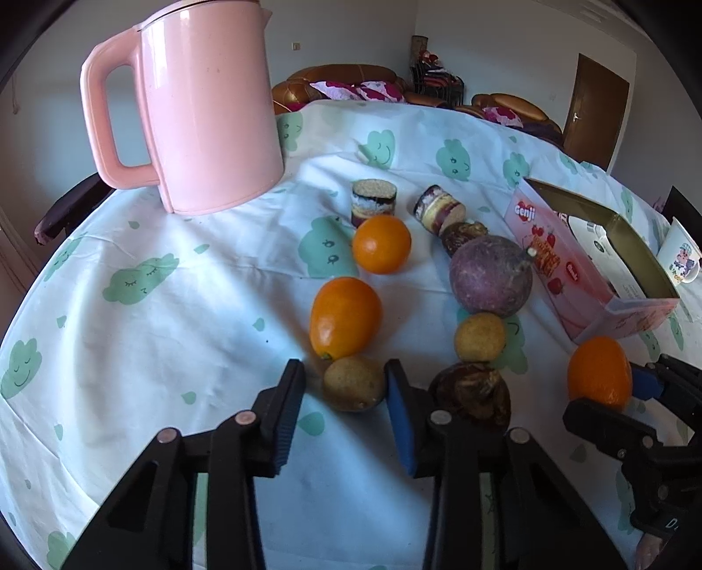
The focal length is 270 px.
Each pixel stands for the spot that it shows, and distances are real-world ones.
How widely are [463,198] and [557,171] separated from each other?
8.11 inches

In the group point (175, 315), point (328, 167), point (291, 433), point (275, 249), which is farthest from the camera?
point (328, 167)

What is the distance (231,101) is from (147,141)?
0.091m

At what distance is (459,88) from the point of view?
281.4 cm

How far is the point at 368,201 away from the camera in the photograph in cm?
17.8

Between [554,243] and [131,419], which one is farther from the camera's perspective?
[554,243]

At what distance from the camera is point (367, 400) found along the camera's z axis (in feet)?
0.337

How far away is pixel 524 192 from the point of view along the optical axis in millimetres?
182

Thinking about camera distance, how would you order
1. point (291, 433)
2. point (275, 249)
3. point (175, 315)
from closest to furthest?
point (291, 433) < point (175, 315) < point (275, 249)

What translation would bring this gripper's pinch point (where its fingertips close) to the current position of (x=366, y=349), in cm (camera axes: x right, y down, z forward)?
(1.2, -1.0, 0.5)

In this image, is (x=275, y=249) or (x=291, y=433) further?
(x=275, y=249)

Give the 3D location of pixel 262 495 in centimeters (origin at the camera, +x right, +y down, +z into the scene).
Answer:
(-3.4, 8.2, 8.6)

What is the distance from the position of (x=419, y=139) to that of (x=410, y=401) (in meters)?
0.304

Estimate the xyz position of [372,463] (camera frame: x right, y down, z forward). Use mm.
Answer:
(12, 68, 97)

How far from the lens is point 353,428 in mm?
107

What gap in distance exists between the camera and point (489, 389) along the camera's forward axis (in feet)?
0.321

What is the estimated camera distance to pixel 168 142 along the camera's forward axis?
0.554 ft

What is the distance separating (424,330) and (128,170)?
0.948ft

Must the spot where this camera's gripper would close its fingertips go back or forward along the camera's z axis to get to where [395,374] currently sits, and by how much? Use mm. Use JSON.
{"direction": "back", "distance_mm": 30}

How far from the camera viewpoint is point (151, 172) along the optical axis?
19.0 centimetres

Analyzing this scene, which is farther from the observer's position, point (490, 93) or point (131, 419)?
point (490, 93)

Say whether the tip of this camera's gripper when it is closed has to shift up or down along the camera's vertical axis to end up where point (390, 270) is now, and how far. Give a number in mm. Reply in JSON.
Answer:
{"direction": "up", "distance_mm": 52}

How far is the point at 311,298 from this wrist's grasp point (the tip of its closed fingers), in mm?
46

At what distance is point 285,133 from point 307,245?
0.205 meters

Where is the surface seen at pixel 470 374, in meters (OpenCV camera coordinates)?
(0.056, 0.033, 0.105)

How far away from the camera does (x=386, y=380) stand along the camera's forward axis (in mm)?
108

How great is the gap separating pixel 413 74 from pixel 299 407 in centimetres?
453.3
